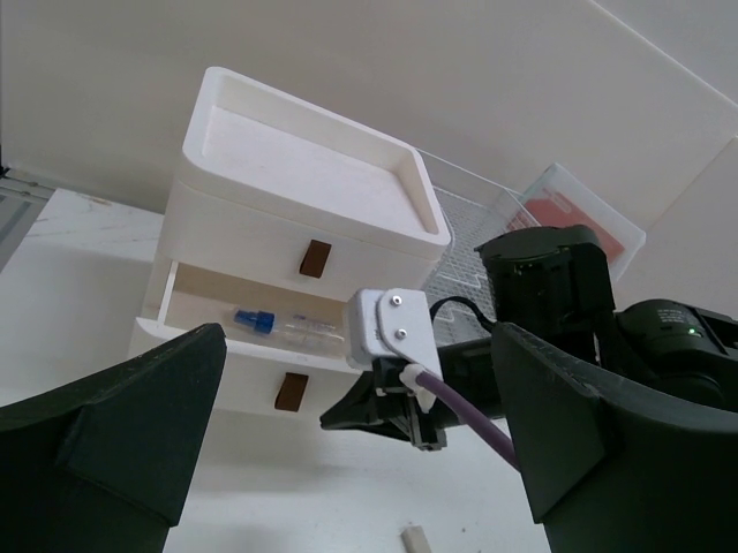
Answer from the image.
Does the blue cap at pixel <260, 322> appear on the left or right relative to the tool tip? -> left
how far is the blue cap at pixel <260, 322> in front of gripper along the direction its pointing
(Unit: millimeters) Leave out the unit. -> 181
